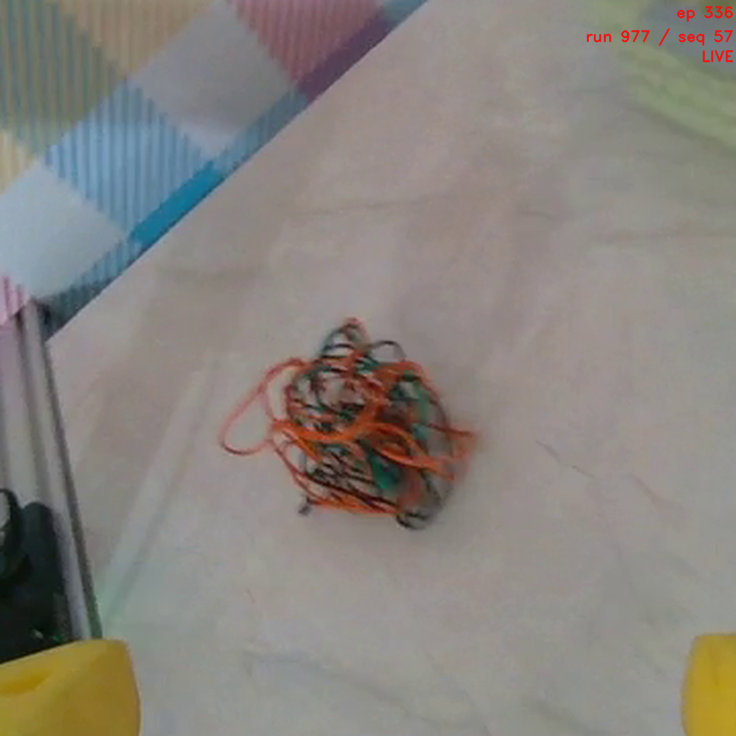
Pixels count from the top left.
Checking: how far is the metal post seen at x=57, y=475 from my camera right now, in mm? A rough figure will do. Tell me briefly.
It's roughly 487 millimeters from the lens.

